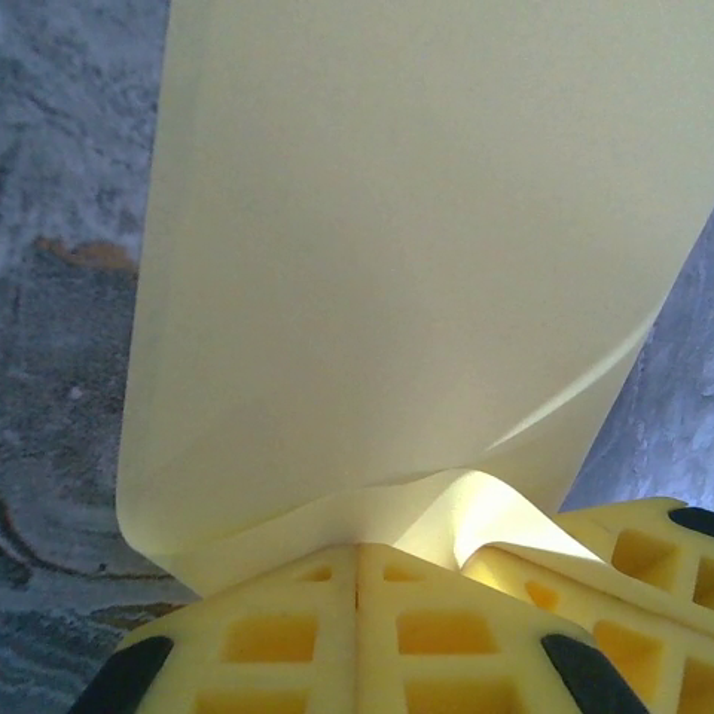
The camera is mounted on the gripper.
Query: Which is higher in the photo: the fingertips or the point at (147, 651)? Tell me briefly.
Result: The fingertips are higher in the photo.
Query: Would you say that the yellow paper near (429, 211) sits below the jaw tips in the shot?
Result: No.
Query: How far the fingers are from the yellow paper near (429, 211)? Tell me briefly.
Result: The separation between the fingertips and the yellow paper near (429, 211) measures 5.8 cm.
